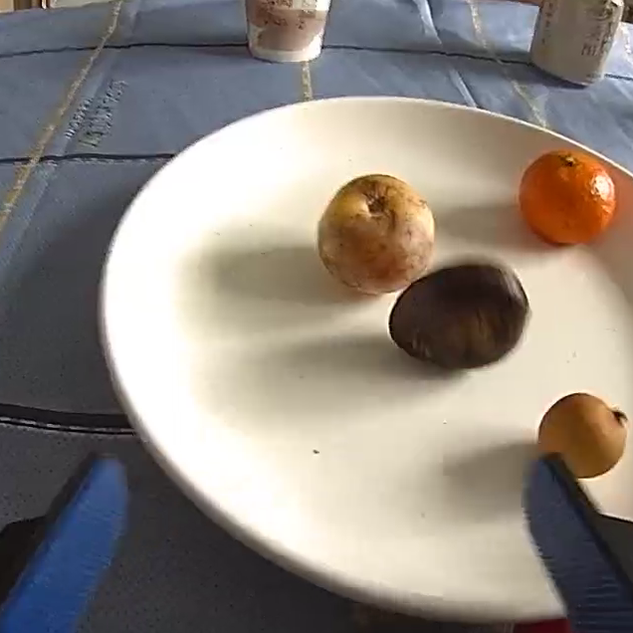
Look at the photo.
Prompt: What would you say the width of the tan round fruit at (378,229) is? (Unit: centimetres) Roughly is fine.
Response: approximately 4 centimetres

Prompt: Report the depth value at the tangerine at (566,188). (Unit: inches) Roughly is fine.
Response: approximately 10 inches

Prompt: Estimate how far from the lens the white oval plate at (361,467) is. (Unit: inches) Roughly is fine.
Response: approximately 7 inches

